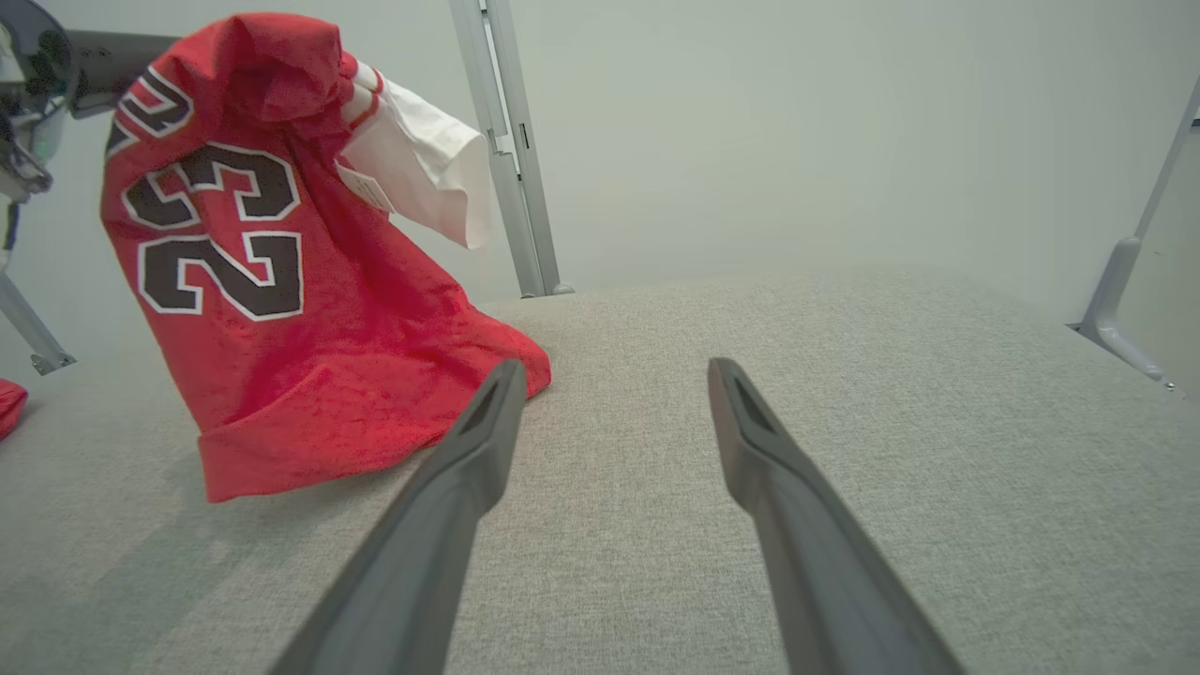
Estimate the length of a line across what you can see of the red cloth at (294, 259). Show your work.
Actual span ≈ 21.4 cm
Edges: (184, 39), (395, 462)
Span in the image = sqrt((395 - 184)^2 + (462 - 39)^2) = 473 px
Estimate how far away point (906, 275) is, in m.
0.438
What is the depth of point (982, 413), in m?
0.265
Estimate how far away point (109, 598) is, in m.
0.224
